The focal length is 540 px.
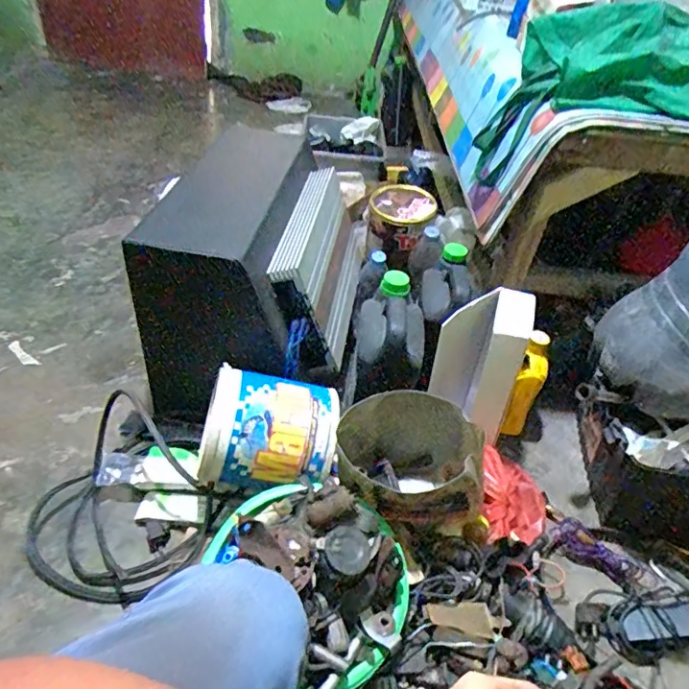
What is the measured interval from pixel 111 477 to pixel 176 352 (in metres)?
0.228

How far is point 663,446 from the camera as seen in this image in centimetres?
89.4

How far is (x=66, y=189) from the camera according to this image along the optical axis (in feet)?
5.158

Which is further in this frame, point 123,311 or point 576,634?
point 123,311

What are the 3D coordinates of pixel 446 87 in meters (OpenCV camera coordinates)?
(0.265, -0.667, 1.401)

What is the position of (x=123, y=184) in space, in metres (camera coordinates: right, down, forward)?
(-0.676, -0.488, 1.648)

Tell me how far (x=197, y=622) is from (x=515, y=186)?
2.596 ft

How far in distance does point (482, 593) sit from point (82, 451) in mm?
714

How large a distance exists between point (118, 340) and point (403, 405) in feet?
2.250

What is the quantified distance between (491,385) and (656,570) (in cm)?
42.5

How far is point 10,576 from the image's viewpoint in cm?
78.9

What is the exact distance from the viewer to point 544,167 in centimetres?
85.8

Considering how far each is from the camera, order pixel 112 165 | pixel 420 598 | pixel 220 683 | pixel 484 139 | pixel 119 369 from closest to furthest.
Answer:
pixel 220 683 < pixel 420 598 < pixel 484 139 < pixel 119 369 < pixel 112 165

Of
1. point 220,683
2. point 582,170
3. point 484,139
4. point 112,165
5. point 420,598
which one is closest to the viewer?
point 220,683

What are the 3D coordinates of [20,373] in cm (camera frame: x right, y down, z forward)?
(-64.6, 5.8, 107.5)

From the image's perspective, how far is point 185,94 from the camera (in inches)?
88.85

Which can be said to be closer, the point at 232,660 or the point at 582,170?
the point at 232,660

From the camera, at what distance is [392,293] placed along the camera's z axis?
922mm

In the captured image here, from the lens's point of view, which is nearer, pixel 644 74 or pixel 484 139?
pixel 644 74

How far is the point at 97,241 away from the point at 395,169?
0.973 metres

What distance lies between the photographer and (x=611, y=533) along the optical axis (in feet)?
3.110

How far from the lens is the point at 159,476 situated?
90.3 cm

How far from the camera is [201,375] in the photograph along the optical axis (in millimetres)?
951
